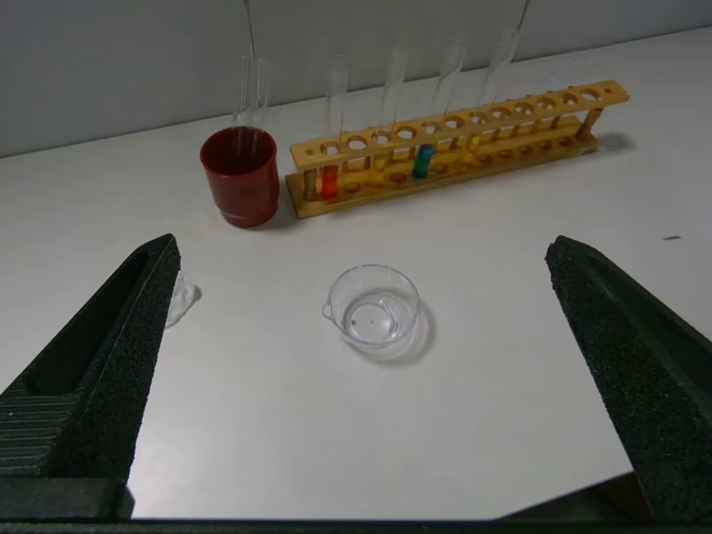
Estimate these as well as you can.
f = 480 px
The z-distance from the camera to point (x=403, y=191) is fifty-eight centimetres.
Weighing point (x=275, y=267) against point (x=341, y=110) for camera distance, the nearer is point (x=275, y=267).
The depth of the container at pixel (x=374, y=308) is forty-nine centimetres.
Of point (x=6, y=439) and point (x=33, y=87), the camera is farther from point (x=33, y=87).
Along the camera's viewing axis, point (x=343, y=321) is forty-eight centimetres out.
